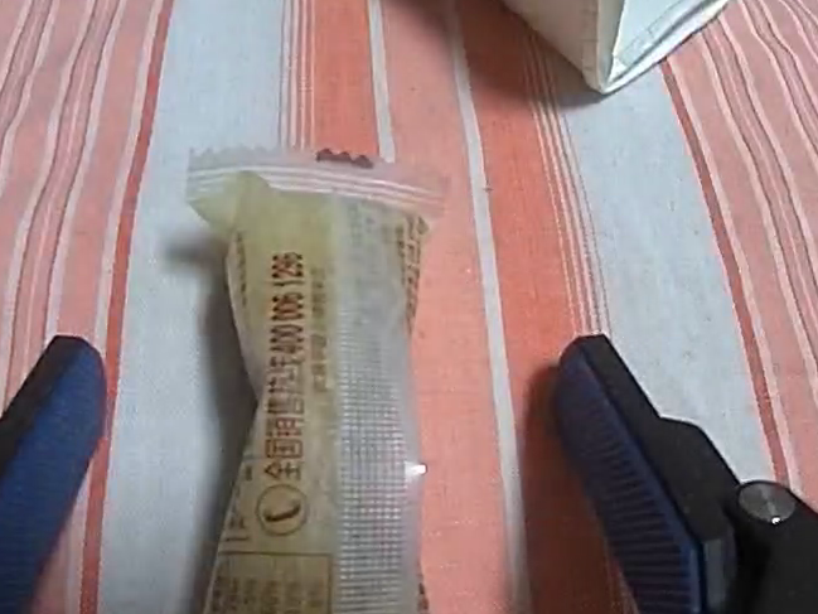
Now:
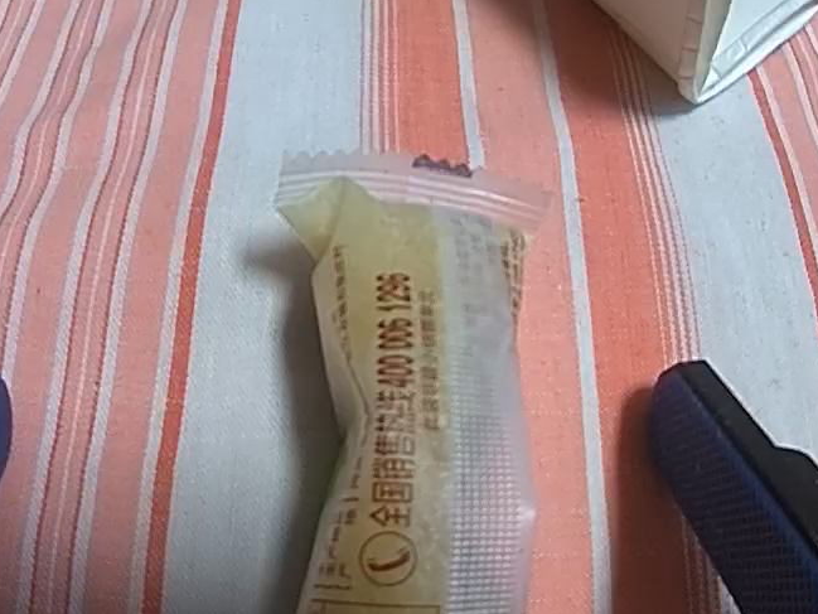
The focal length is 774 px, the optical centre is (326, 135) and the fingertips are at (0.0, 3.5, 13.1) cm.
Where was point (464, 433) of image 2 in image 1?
[352, 394]
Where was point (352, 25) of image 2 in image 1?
[272, 37]
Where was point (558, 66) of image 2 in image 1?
[469, 64]
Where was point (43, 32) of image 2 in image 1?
out of view
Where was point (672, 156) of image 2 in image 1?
[581, 144]
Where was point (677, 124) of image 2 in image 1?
[586, 114]
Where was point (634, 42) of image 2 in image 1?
[543, 39]
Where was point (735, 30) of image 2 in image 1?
[640, 22]
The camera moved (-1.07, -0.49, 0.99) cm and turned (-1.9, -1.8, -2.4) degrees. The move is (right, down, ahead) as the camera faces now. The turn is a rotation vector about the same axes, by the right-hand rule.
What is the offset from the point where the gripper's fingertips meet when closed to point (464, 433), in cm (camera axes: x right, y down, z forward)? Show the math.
Match in image 1: (352, 394)
Lens distortion: too large to triangulate
Depth ≈ 8.2 cm
Right of the camera ≈ 1.6 cm
Down from the camera ≈ 3.3 cm
From the fingertips = (right, down, depth) − fingertips = (1.6, 3.3, 8.2) − (0.0, 3.5, 13.1) = (1.6, -0.2, -4.9) cm
Is that point where the fingertips would close? maybe
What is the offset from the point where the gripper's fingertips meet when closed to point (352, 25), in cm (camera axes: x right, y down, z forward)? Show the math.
Match in image 1: (272, 37)
Lens distortion: small
With the camera's turn undone = (272, 37) rotated by (1.9, 1.8, 2.4) degrees = (301, 9)
Parallax in x = 301 − 352 = -51 px
Pixels from centre = 301 − 326 = -25 px
Depth = (focal length × move right − pixels from centre × move ahead) ÷ parallax = (774 × (-1.07) − (-25) × 0.99) ÷ (-51) = (-828.18 − (-24.75)) ÷ (-51) = -803.43 ÷ (-51) = 15.8 cm
Right of the camera = (x − centre x) × depth ÷ focal length = (352 − 326) × 15.8 ÷ 774 = 0.5 cm
Down from the camera = (y − centre y) × depth ÷ focal length = (25 − 135) × 15.8 ÷ 774 = -2.2 cm
From the fingertips = (right, down, depth) − fingertips = (0.5, -2.2, 15.8) − (0.0, 3.5, 13.1) = (0.5, -5.7, 2.7) cm
Is that point where the fingertips would close? no
